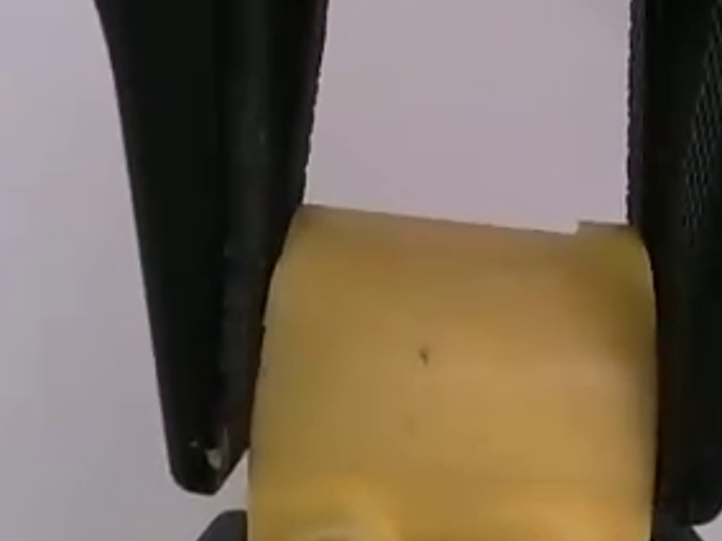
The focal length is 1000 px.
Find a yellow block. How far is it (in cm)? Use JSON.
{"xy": [452, 386], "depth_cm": 7.7}
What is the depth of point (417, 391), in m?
0.08
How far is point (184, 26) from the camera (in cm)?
6.2
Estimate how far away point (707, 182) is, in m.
0.07
